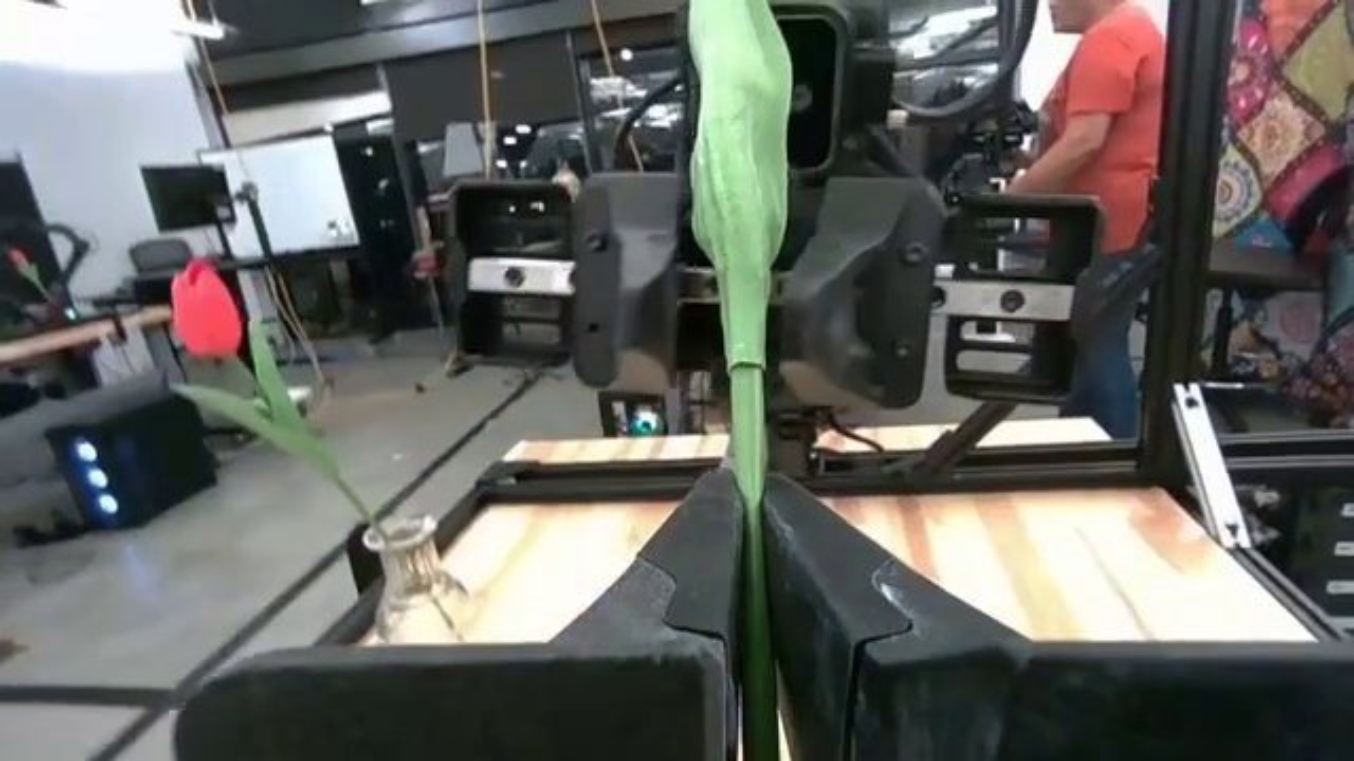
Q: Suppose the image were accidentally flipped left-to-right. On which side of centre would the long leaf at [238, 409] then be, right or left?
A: right
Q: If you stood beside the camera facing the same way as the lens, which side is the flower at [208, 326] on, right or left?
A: left
